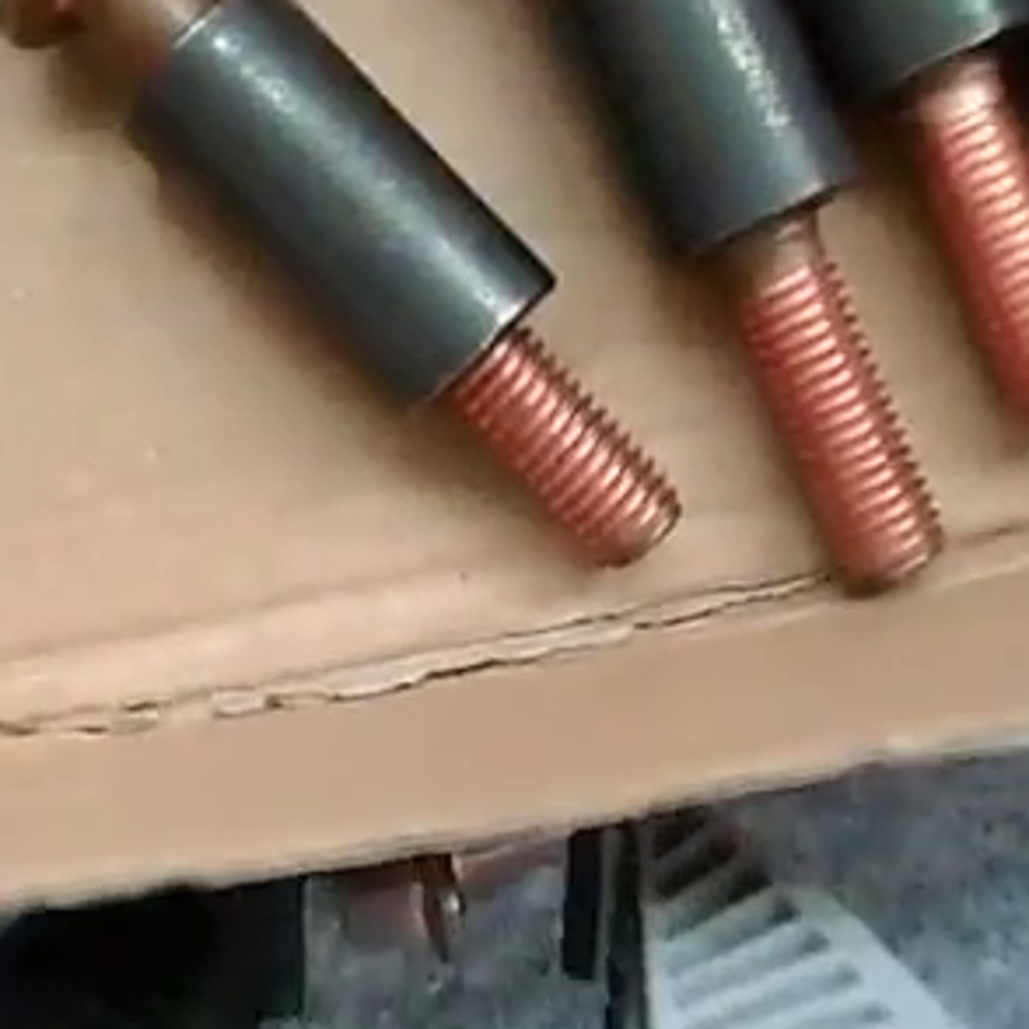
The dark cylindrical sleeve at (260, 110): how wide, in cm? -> ~1.4 cm
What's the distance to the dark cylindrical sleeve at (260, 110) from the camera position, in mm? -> ~114 mm
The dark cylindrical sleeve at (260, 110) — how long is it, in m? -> ~0.031 m
